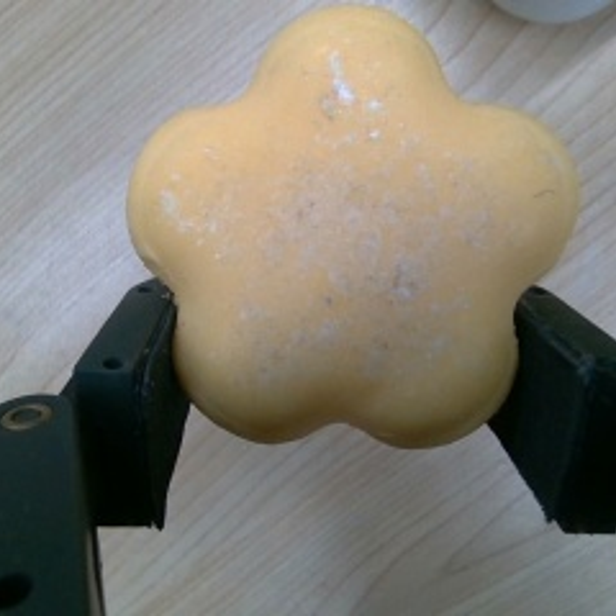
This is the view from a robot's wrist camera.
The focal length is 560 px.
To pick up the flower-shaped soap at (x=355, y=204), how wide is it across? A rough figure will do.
About 0.06 m.
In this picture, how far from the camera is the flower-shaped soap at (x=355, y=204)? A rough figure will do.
About 0.08 m.
